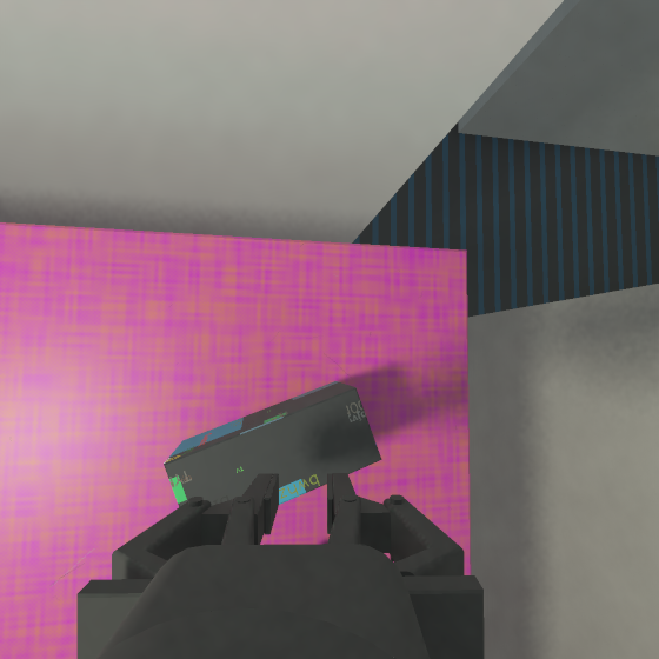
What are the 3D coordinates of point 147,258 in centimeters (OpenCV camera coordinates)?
(-10.8, -4.2, 24.2)

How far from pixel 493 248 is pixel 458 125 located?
1.314 feet

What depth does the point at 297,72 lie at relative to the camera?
26.6 cm

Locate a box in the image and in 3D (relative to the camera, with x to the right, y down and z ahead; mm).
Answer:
[277, 447], at (-25, 57, 197)

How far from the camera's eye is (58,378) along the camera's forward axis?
0.230 m

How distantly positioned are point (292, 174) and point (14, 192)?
329 millimetres

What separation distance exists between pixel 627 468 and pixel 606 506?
0.064 m

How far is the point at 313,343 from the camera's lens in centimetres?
25.7

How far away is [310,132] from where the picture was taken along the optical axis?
33.7 cm

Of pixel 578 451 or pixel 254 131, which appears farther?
pixel 578 451

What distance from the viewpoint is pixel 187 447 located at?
8.18 inches

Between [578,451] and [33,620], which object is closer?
[33,620]

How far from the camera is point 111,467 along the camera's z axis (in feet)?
0.761

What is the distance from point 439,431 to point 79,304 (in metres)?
0.235

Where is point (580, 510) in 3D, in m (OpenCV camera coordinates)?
(0.345, 0.248, 0.558)

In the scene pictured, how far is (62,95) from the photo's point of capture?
0.292m

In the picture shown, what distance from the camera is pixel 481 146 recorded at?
4.206ft

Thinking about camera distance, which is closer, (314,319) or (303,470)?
(303,470)
